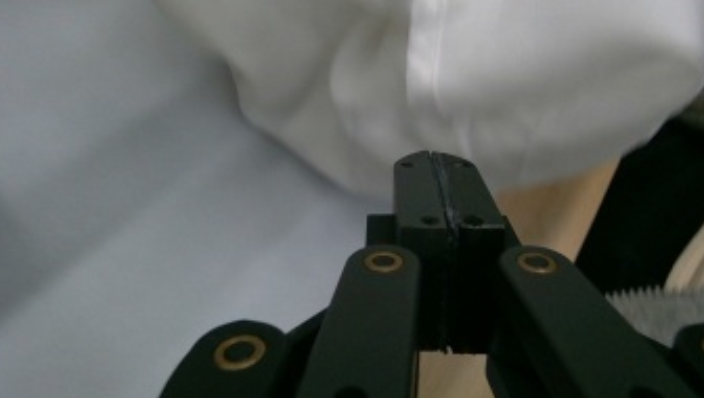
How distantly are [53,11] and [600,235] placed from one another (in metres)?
0.272

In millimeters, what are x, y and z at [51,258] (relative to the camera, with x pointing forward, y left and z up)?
(147, 92, -18)

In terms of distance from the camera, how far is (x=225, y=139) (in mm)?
175

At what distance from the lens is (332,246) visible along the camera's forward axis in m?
0.173

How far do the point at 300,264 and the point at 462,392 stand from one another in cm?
8.3

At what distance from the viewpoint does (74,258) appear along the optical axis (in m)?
0.149

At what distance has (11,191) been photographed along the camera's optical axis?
5.91 inches

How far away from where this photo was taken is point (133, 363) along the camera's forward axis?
14.3 centimetres

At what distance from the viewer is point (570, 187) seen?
9.16 inches

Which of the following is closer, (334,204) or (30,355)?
(30,355)

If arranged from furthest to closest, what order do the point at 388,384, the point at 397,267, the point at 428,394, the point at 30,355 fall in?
the point at 428,394 > the point at 30,355 > the point at 397,267 > the point at 388,384

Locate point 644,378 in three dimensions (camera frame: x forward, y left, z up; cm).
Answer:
(5.0, -3.4, -2.1)

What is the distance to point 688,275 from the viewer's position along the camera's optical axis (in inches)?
8.47

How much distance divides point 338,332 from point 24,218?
0.435ft

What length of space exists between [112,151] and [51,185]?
0.068 feet

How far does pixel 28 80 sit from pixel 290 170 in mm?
94

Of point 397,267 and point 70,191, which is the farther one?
point 70,191

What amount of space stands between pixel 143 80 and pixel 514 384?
0.163m

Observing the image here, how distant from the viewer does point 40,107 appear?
0.161 meters

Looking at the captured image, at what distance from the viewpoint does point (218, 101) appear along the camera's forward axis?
18.0 cm

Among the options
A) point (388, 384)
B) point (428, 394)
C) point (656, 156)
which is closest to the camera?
point (388, 384)

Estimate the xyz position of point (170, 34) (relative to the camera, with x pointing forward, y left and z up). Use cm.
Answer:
(18.3, 7.2, 6.5)

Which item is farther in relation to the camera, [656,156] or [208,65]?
[656,156]
